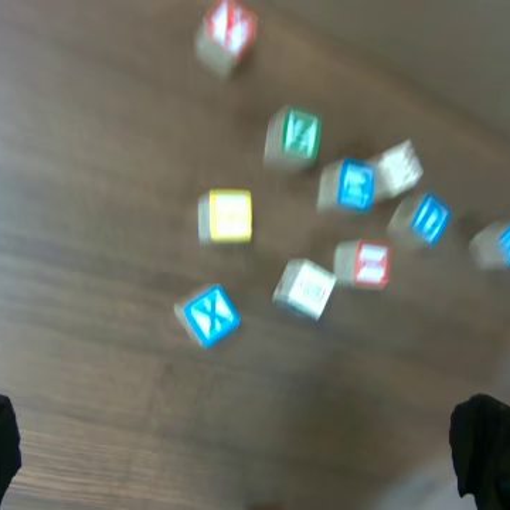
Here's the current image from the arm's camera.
camera-to-blue-edged cube at (206, 312) distance: 309 mm.
the blue-edged cube at (206, 312) width: 34 mm.
